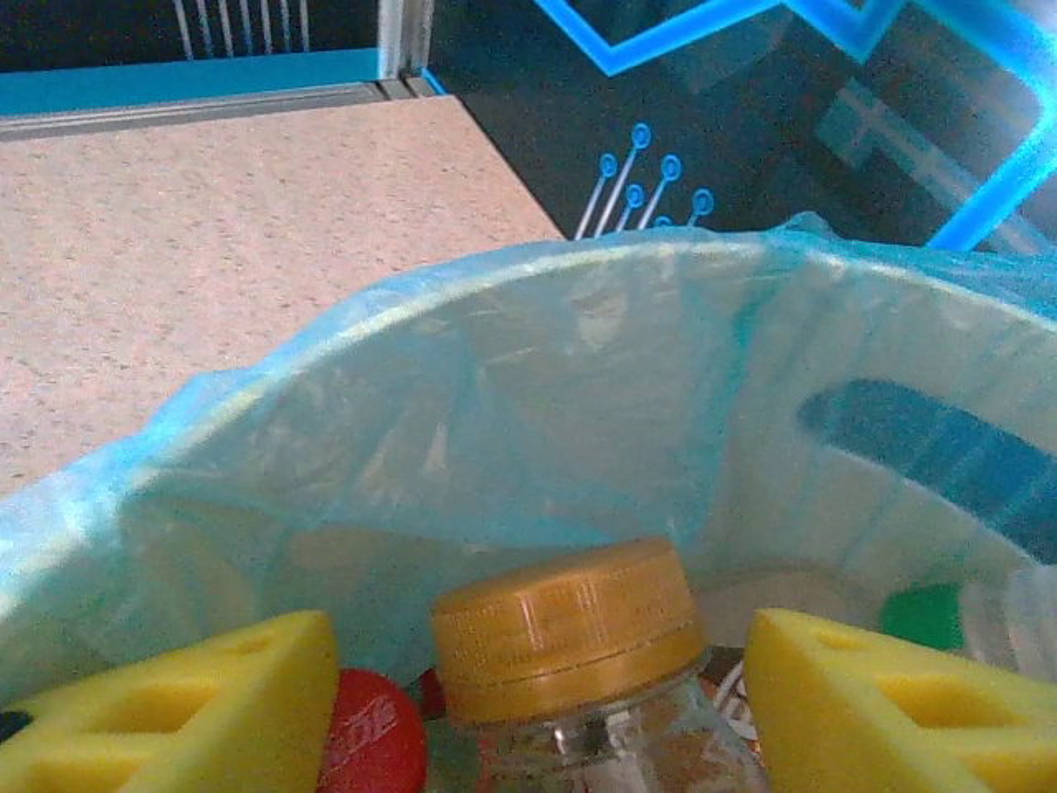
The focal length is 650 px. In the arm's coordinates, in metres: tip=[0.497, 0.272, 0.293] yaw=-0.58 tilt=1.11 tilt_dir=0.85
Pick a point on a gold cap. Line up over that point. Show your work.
Gold cap: pixel (562, 635)
Going straight down, the gripper lands at: (540, 643)
Gap right in the picture ≈ 0.001 m
Gap up in the picture ≈ -0.001 m
Picture right, in the arm's axes = (cos(yaw), sin(yaw)) = (cos(-0.58), sin(-0.58)) = (0.836, -0.548)
Picture up, in the arm's axes = (-sin(yaw), cos(yaw)) = (0.548, 0.836)
Move = gap right · picture right + gap up · picture up = 0.001 · (0.836, -0.548) + (-0.001) · (0.548, 0.836) = (0.000, -0.001) m
New position = tip + move = (0.497, 0.272) + (0.000, -0.001) = (0.497, 0.271) m
Length of the move = √(0.000² + (-0.001)²) = 0.001 m
Lined up before moving (within 0.02 m)? 0.001 < 0.02, so yes
